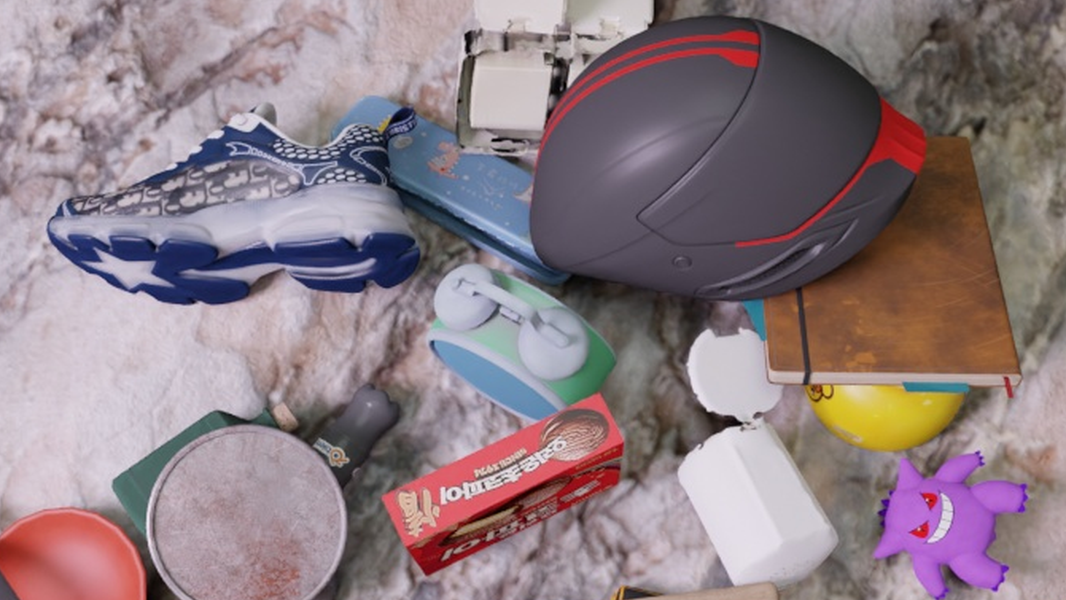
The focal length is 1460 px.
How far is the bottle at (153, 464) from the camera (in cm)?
102.7
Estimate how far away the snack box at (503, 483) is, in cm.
97.8
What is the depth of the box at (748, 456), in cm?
98.8
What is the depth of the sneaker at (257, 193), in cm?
104.4
